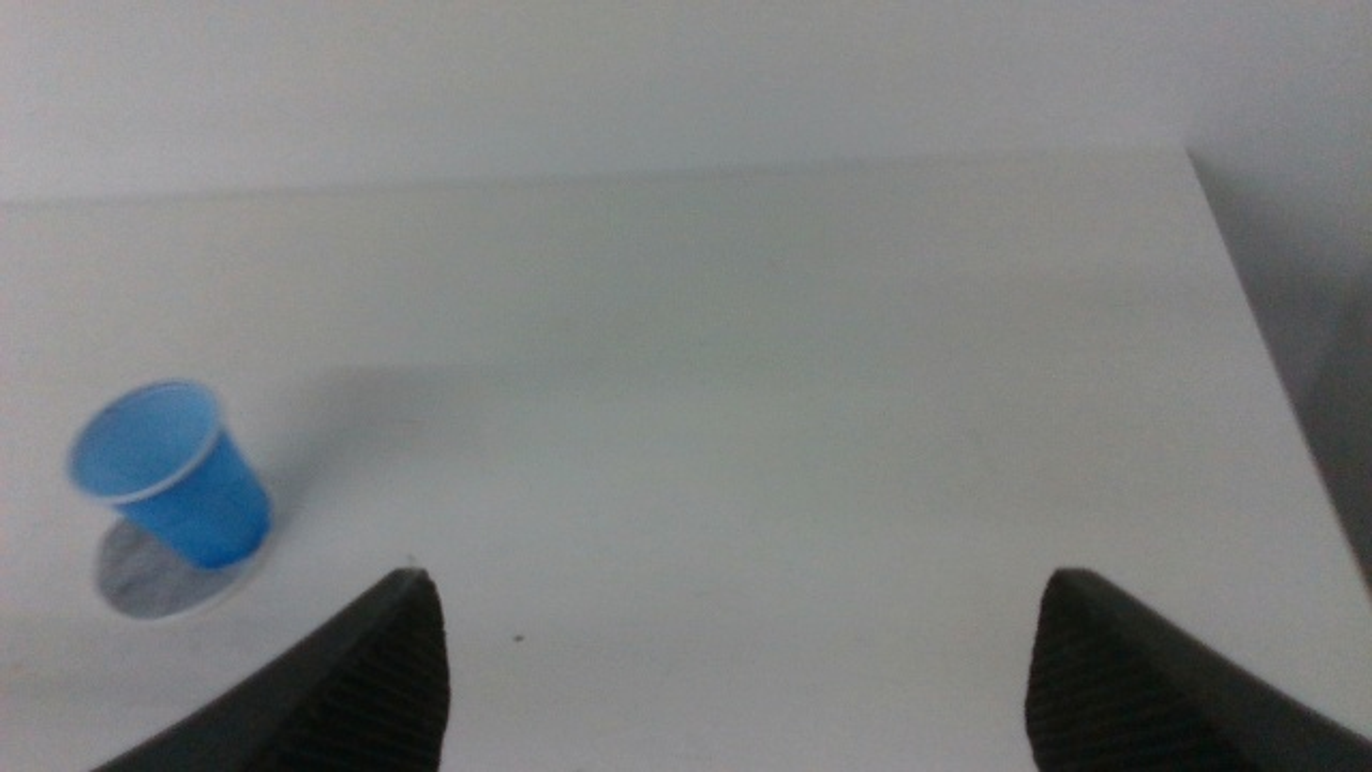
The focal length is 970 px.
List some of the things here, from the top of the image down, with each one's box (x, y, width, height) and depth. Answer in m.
1. blue plastic cup: [69, 382, 201, 186], 0.460 m
2. round gray coaster: [94, 519, 168, 101], 0.488 m

